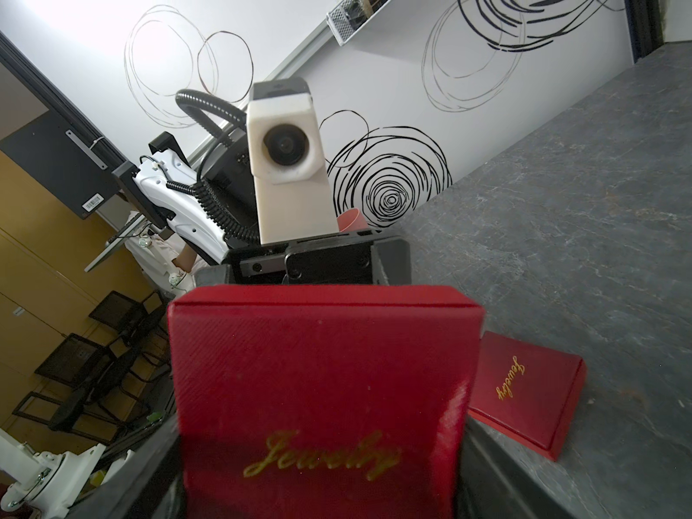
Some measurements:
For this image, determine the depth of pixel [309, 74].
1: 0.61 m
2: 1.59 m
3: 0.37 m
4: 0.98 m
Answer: 1
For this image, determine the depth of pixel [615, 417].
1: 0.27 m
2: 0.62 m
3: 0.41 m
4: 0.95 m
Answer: 1
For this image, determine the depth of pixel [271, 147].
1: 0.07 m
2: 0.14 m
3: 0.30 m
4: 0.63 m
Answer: 2
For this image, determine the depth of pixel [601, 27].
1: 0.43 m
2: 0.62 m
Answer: 2
